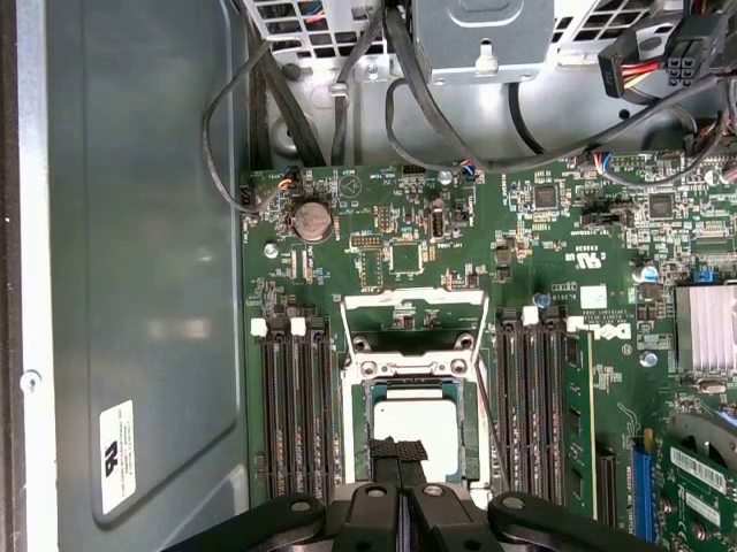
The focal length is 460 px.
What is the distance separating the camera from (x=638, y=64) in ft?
0.637

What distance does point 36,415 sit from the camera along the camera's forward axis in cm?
9.9

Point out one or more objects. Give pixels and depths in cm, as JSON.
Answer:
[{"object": "cpu cover", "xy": [413, 299], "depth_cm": 24.1}, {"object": "grey case wall", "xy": [138, 288], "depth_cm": 15.4}, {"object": "green motherboard", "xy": [553, 263], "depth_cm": 23.6}]

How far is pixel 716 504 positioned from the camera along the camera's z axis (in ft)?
0.573

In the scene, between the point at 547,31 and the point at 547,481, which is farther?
the point at 547,481

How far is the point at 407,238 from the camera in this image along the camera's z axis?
0.242m

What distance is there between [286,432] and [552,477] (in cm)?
14.0

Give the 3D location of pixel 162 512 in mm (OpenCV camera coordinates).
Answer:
(-74, 83, 162)

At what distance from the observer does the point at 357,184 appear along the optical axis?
9.62 inches

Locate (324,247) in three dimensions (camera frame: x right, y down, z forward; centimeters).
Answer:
(-2.4, -1.8, 24.5)

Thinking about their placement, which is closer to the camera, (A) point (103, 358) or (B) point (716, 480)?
(A) point (103, 358)

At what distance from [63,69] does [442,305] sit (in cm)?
18.3

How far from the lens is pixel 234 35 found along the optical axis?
0.805 ft

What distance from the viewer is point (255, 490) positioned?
0.246 meters

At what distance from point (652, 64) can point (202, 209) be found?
0.672 ft

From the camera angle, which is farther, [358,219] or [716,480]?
[358,219]

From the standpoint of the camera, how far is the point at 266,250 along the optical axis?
0.808ft

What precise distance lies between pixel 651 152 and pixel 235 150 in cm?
21.8
